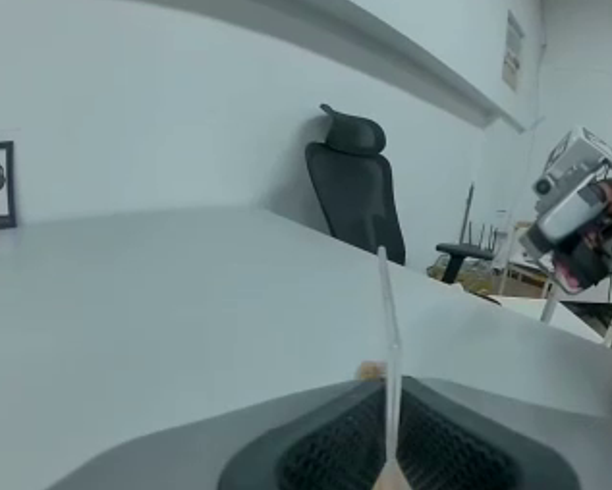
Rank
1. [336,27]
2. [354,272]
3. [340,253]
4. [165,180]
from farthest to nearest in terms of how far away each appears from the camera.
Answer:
[336,27], [165,180], [340,253], [354,272]

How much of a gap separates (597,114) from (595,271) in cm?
244.3

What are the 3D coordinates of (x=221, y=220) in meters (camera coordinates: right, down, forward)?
(-0.210, -0.059, 0.734)

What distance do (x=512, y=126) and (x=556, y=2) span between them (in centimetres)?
131.2

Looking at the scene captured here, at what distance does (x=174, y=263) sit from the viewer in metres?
0.456

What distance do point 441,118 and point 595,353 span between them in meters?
1.445

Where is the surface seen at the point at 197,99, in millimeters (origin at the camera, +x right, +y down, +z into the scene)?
(-310, -393, 769)

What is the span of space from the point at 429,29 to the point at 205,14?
2.797ft

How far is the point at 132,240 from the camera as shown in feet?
1.789

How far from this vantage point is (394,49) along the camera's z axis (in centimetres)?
103.2

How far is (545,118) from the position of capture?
1.744 m

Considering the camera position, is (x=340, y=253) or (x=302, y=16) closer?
(x=340, y=253)

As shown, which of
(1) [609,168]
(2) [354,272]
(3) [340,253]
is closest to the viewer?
(1) [609,168]

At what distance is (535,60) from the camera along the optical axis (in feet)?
5.390

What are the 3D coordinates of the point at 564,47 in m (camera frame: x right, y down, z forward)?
(1.988, -1.694, 1.487)

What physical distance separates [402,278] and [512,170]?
2.205 meters

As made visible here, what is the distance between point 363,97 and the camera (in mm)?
1058

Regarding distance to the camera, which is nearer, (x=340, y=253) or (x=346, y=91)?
(x=340, y=253)

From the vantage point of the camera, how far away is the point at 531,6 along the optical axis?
142.3cm

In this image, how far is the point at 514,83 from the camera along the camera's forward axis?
1.516 m

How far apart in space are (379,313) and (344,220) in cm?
60.2

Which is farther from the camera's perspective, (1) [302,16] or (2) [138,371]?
(1) [302,16]

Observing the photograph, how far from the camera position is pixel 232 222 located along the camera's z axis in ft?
2.381
